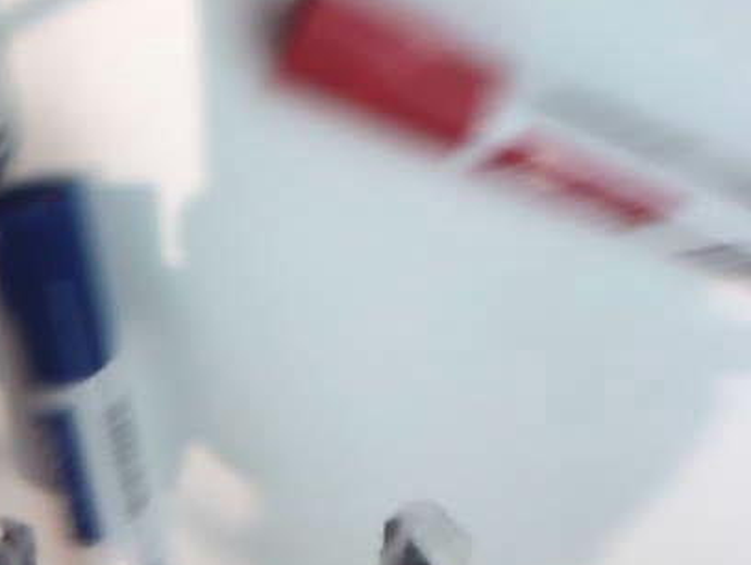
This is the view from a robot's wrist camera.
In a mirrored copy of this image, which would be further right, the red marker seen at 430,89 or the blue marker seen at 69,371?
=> the blue marker
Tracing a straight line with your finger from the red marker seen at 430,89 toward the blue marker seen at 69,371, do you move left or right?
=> left
